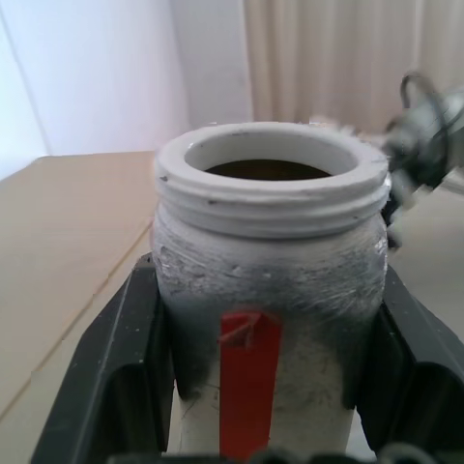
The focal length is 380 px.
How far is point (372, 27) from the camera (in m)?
1.02
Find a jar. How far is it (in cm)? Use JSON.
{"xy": [269, 229], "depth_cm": 5.5}
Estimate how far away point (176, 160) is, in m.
0.06
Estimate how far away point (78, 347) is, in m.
0.06
